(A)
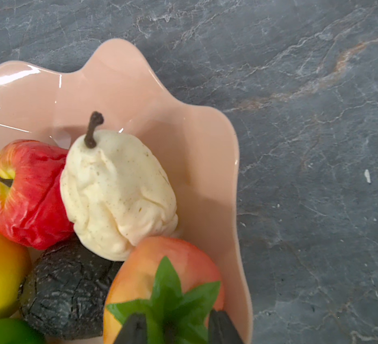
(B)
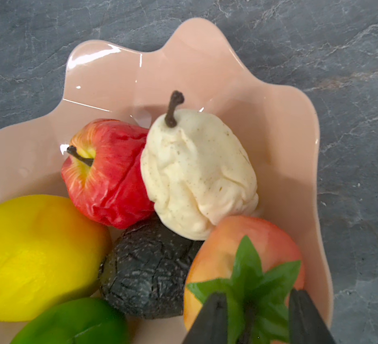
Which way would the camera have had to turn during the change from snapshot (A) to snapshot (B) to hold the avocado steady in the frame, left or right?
right
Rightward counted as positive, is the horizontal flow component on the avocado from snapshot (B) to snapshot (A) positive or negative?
negative
